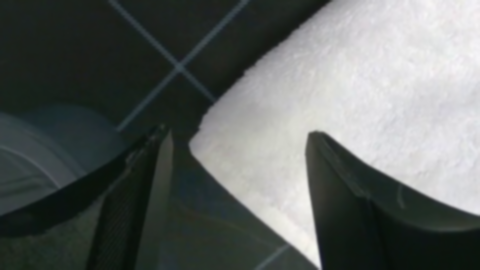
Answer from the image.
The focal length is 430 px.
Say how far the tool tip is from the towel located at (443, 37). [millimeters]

About 105 mm

